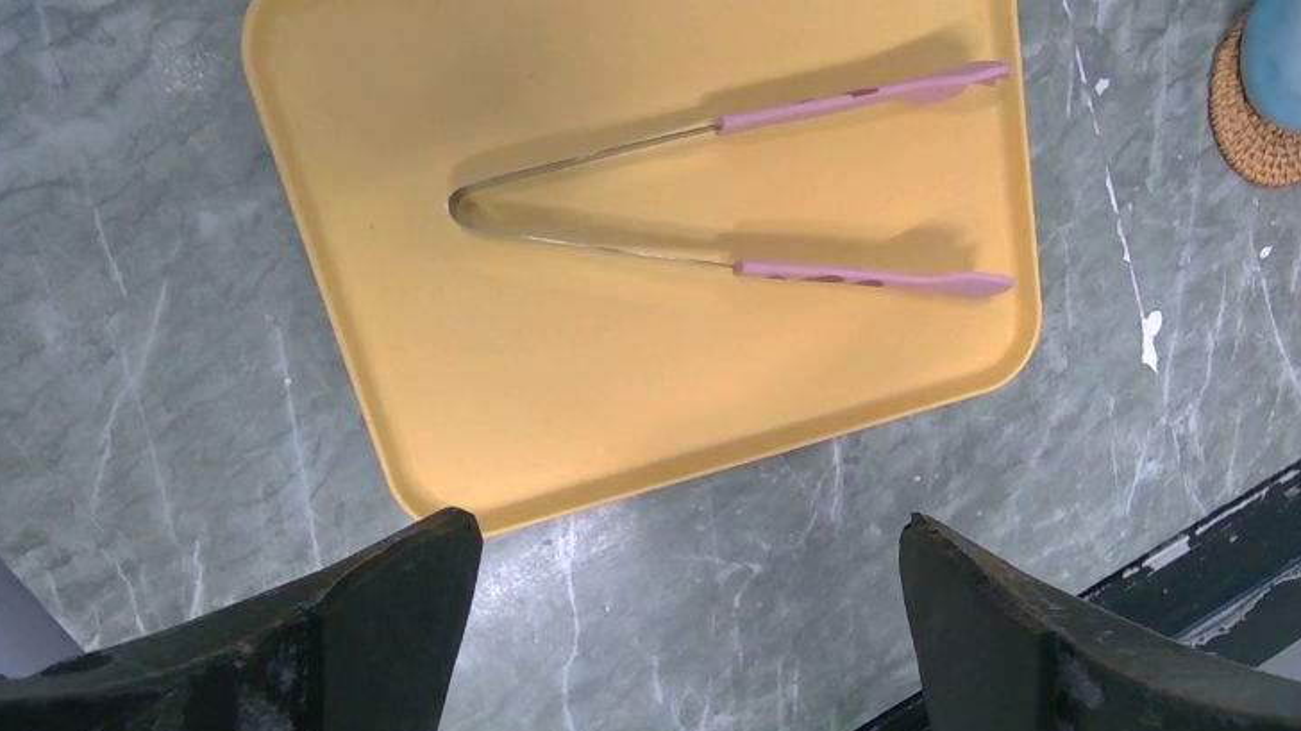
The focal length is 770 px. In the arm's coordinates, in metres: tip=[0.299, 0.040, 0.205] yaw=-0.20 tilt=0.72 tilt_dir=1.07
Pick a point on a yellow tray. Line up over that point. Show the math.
Yellow tray: pixel (574, 376)
Where the gripper would land: (591, 382)
Offset right in the image ≈ -0.008 m
Offset up in the image ≈ 0.003 m
Image right, in the arm's axes = (cos(yaw), sin(yaw)) = (cos(-0.20), sin(-0.20)) = (0.980, -0.199)
Image up, in the arm's axes = (-sin(yaw), cos(yaw)) = (0.199, 0.980)
Move = offset right · image right + offset up · image up = -0.008 · (0.980, -0.199) + 0.003 · (0.199, 0.980) = (-0.007, 0.005) m
Goal = tip + move = (0.299, 0.040) + (-0.007, 0.005) = (0.292, 0.045) m
Distance to move = √((-0.007)² + 0.005²) = 0.009 m
Lined up to begin with (within 0.02 m)? 0.009 < 0.02, so yes
